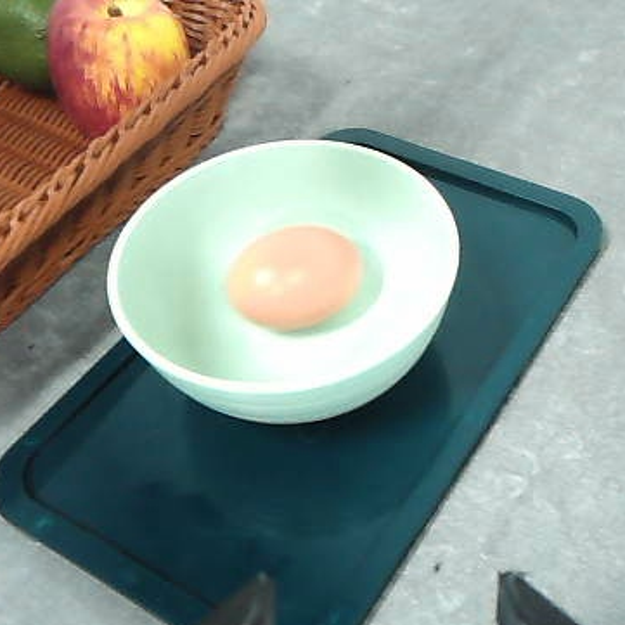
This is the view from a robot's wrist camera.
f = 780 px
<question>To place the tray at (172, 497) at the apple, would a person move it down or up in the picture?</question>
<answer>up</answer>
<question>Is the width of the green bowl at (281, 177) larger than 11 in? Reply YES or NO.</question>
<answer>NO</answer>
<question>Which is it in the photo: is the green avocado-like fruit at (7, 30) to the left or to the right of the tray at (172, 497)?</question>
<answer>left</answer>
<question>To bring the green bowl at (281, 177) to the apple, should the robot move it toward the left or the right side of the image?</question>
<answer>left</answer>
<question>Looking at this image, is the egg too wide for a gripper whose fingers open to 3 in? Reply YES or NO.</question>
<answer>NO</answer>
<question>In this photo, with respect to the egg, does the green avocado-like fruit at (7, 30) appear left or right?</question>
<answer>left</answer>
